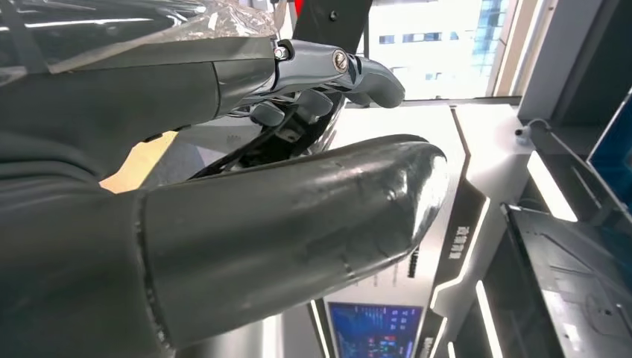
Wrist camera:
Prompt: Please give distance of the spot at (521,230) from the spot at (572,166). In meters, please. Number only.
Response: 1.00

Prompt: Can you tell how far the spot at (572,166) is from the camera? In meters, please. Number only.
Response: 1.76

Prompt: what is distance of the spot at (562,52) to the camera
In meters, please. Number only.
Response: 1.69

